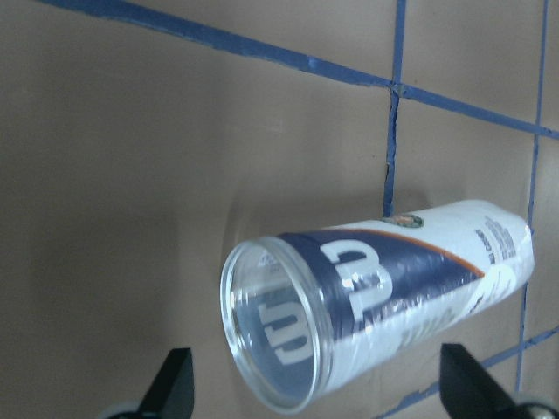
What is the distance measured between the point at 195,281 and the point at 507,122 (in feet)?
1.129

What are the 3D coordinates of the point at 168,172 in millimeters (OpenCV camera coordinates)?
(-59, -20, 209)

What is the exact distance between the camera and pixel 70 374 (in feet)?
0.624

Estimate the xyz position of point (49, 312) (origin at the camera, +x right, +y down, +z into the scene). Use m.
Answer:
(-0.105, 0.046, 0.183)

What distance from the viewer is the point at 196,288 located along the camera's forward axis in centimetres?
22.3

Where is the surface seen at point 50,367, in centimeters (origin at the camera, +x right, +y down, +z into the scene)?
(-10.6, 7.2, 18.5)

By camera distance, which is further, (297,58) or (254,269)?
(297,58)

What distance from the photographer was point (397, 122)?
12.02 inches

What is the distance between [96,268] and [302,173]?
0.131 m

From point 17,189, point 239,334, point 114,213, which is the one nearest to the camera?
point 17,189

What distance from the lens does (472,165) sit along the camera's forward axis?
14.51 inches

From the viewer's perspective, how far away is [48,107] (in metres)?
0.176

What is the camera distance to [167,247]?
0.212 metres

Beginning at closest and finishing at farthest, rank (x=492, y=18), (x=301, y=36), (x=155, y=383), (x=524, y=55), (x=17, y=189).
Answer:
1. (x=155, y=383)
2. (x=17, y=189)
3. (x=301, y=36)
4. (x=492, y=18)
5. (x=524, y=55)

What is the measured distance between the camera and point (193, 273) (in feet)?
0.728

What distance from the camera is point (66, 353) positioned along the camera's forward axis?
0.189 meters

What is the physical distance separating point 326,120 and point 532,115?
0.288m

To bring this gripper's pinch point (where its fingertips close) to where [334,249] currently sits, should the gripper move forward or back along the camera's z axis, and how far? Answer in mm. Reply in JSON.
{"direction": "forward", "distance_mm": 34}

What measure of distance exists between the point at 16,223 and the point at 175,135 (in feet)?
0.270

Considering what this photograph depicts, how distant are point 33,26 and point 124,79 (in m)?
0.040

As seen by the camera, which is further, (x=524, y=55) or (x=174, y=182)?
(x=524, y=55)

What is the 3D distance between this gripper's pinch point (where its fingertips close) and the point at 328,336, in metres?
0.016

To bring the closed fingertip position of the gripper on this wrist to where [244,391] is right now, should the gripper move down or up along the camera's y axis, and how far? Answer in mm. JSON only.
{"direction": "down", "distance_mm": 53}

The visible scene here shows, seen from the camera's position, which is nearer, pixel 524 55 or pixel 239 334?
pixel 239 334

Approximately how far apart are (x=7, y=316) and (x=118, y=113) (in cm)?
10.2

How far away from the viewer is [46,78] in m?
0.174

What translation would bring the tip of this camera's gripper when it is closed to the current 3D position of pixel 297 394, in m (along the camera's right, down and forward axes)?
(-0.005, 0.030, 0.032)
